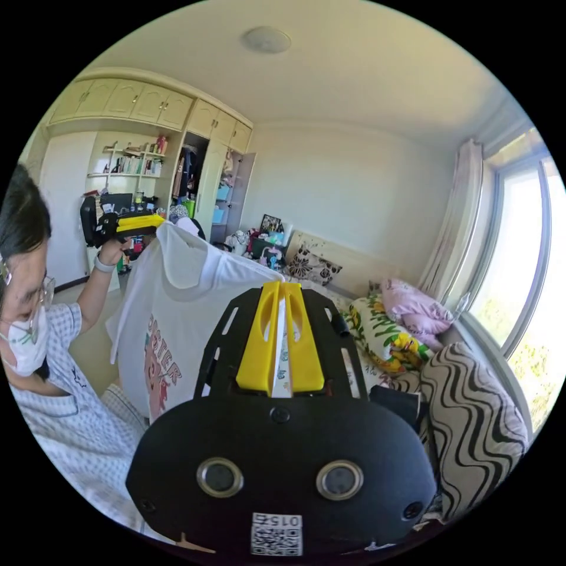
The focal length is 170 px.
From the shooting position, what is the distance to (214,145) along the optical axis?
1.57m

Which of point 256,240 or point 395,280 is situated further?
point 256,240

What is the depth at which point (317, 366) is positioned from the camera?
65 millimetres

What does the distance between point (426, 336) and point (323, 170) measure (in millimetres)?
2042

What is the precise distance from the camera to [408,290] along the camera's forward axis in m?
1.12

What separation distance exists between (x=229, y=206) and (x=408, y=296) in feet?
8.86

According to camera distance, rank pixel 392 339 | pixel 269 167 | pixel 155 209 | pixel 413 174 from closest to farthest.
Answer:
pixel 392 339 < pixel 413 174 < pixel 155 209 < pixel 269 167

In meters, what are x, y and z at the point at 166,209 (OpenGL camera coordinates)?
(-1.418, 0.948, -1.575)

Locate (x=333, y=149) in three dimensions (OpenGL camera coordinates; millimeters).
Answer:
(617, 1719, -1588)

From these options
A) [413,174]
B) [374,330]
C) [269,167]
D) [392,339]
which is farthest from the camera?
[269,167]

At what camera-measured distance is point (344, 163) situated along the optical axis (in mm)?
1599

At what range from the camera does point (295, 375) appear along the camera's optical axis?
2.43 inches

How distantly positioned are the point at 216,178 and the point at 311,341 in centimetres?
258.9

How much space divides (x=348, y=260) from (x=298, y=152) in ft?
5.19

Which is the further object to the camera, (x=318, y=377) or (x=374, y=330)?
(x=374, y=330)

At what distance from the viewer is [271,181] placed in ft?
6.73

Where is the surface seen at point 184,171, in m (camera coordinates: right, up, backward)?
(-1.209, 1.409, -1.515)

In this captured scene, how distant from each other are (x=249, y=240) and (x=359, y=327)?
165.9 cm

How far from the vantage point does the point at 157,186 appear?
155.7 cm

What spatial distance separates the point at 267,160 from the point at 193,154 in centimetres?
103.2

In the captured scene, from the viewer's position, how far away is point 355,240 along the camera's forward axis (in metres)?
1.83

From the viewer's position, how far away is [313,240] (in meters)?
2.01
